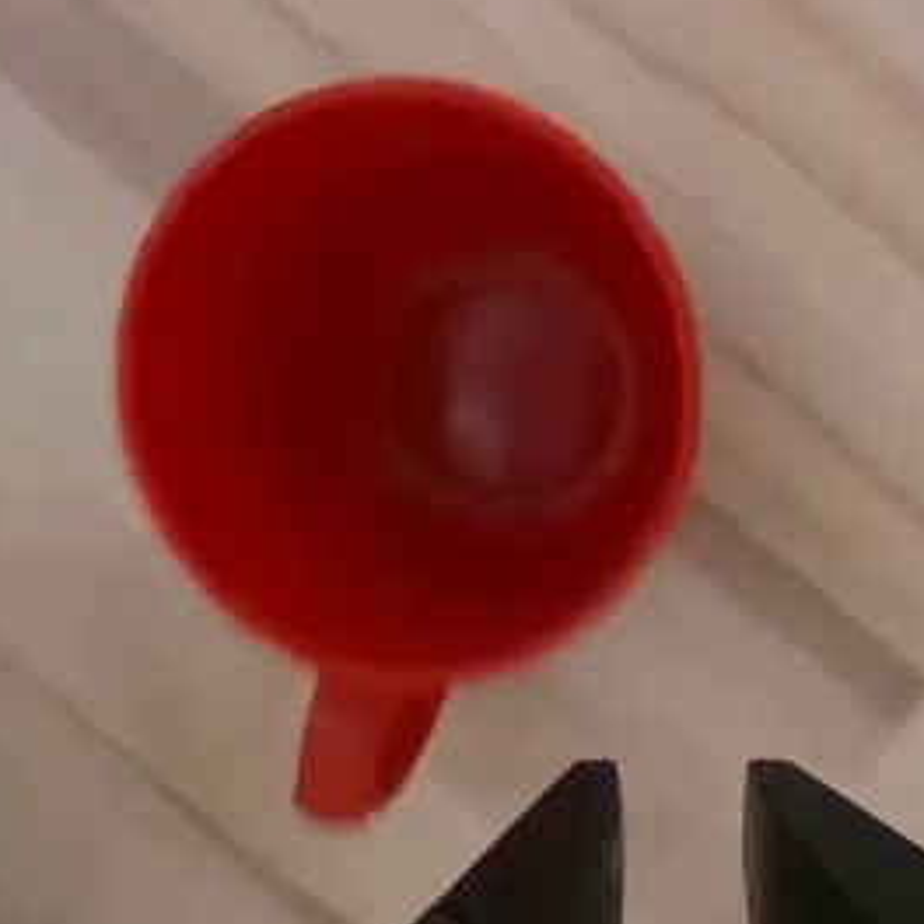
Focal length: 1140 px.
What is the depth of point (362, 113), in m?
0.163
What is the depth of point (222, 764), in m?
0.273
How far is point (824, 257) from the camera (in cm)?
23.7
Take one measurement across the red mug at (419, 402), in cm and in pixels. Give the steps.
Real size ≈ 8.6 cm
Opposite edges: (272, 111), (544, 648)
Size in the image = √((544 − 272)² + (648 − 111)²) = 602 px
